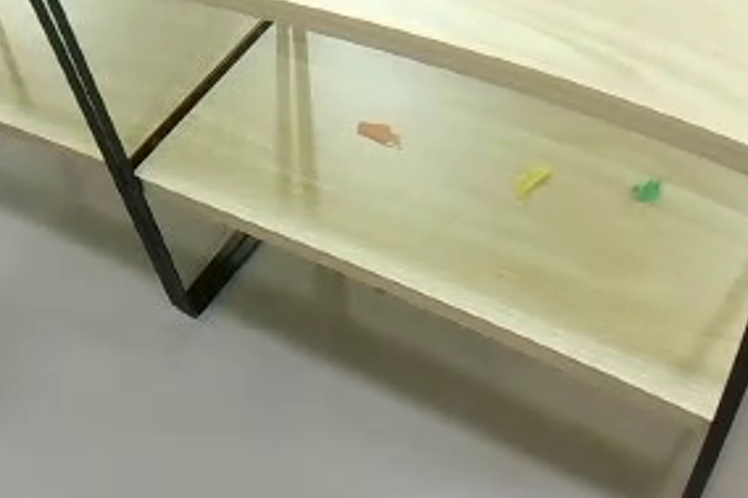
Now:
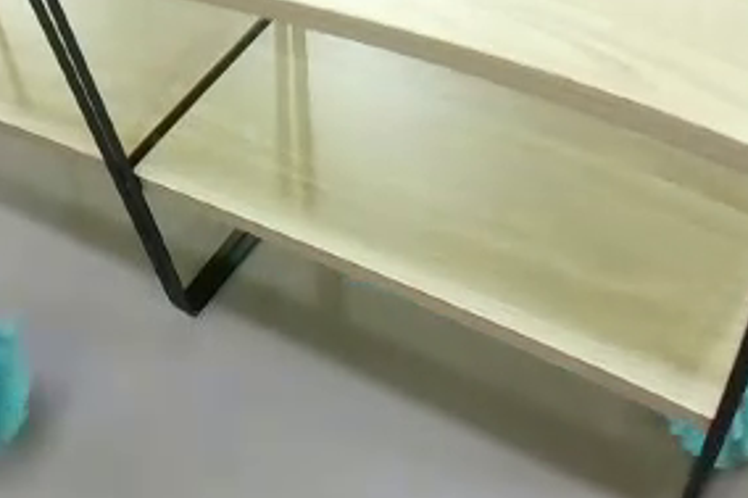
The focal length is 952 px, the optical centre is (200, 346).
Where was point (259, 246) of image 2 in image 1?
[260, 248]
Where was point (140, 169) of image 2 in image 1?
[142, 171]
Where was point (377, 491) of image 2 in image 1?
[378, 492]
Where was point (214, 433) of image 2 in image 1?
[215, 434]
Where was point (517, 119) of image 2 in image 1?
[517, 121]
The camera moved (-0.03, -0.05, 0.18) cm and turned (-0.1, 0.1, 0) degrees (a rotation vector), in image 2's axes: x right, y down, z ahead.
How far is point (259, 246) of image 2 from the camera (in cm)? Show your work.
Same point in image 1: (260, 248)
Lens distortion: small
With the camera's turn undone = (260, 248) rotated by (0.1, -0.1, 0) degrees = (258, 246)
Parallax in x = 258 - 259 = -1 px, too small to triangulate
Estimated depth ≈ 77.2 cm
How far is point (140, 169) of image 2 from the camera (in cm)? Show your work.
Same point in image 1: (142, 171)
Lens distortion: small
With the camera's turn undone = (142, 171) rotated by (0.1, -0.1, 0) degrees = (140, 169)
Parallax in x = 140 - 140 = 0 px, too small to triangulate
Estimated depth ≈ 62.8 cm
